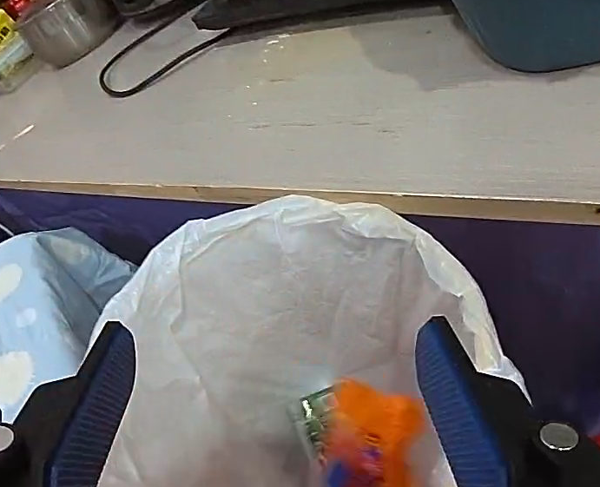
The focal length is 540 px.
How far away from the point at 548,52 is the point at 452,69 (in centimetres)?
7.8

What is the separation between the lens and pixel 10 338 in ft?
1.408

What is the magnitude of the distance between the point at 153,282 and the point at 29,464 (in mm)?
273

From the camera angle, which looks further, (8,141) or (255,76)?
(8,141)

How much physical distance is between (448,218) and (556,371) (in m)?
0.369

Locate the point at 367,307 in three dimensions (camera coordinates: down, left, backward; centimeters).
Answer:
(4.6, -4.9, -38.4)

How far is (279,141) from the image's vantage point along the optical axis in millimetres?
390

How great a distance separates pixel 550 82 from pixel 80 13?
0.730 metres

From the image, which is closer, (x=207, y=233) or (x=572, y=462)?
(x=572, y=462)

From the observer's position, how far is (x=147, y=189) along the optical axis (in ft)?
1.426

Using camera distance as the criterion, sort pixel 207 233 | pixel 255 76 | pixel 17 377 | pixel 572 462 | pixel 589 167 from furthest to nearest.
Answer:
1. pixel 255 76
2. pixel 17 377
3. pixel 207 233
4. pixel 589 167
5. pixel 572 462

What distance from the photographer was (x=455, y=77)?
1.167ft

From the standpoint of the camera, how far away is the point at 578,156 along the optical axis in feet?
0.873

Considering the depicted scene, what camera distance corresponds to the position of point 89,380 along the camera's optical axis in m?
0.094

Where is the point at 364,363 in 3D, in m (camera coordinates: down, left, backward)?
(0.099, -0.053, -0.436)

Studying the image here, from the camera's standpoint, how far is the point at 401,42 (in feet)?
1.364

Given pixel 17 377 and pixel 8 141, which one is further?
pixel 8 141

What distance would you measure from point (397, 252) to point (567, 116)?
0.132 meters

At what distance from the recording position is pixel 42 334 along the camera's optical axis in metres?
0.422

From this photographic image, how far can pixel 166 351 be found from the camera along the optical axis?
354 millimetres

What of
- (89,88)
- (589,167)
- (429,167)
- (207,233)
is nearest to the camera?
(589,167)

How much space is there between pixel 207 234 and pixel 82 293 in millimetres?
249

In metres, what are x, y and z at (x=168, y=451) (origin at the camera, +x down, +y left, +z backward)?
(0.143, 0.087, -0.339)
